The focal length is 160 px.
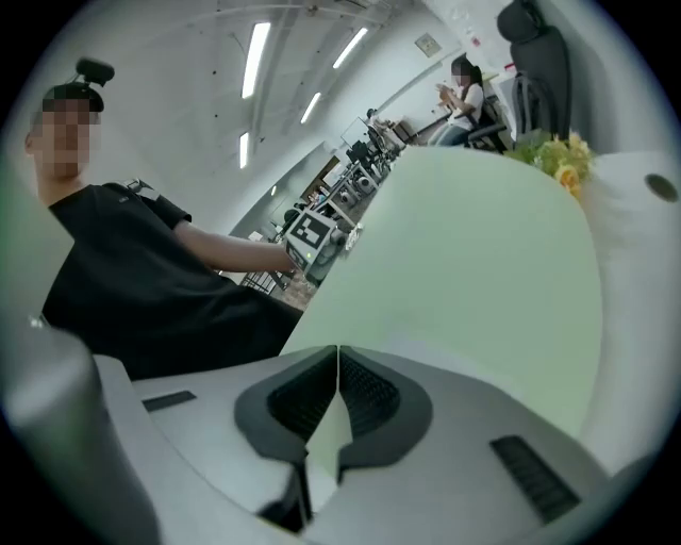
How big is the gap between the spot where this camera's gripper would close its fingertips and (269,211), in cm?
518.9

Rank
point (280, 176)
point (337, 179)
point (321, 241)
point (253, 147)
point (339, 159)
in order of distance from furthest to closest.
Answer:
point (339, 159) > point (280, 176) > point (253, 147) > point (337, 179) > point (321, 241)

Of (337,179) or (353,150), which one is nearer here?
(337,179)

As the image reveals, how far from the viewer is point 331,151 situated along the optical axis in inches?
194.31

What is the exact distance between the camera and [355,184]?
11.394 feet

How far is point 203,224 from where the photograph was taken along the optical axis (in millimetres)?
3355

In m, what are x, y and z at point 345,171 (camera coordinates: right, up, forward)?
(0.049, 1.940, 2.929)

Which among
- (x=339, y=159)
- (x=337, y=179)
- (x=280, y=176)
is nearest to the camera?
(x=337, y=179)

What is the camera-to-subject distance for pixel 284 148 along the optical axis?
4171 millimetres

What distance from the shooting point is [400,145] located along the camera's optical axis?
135.20 inches

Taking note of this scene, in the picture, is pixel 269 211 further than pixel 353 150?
Yes

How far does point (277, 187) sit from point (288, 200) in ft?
1.742

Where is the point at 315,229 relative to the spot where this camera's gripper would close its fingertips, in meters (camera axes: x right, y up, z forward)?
(-0.039, 0.120, 0.159)

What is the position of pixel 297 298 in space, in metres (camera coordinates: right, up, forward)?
(-0.831, -0.538, 2.864)

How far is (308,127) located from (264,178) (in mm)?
2418

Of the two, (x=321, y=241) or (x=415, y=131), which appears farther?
(x=415, y=131)

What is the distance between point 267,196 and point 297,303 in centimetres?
352.4

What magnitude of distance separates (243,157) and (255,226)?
6.368 ft

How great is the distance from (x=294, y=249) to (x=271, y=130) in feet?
17.999

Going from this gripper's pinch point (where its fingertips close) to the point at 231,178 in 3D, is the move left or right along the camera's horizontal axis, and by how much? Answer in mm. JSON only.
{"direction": "left", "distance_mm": 2987}

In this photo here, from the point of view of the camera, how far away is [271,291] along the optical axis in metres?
4.215

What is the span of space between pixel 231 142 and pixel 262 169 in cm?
123.3

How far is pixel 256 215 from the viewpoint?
428.9cm

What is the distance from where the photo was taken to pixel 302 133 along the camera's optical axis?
14.249 ft

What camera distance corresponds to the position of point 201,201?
3.128 meters

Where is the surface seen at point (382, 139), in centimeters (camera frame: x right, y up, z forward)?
(107.7, 351.3, 362.7)
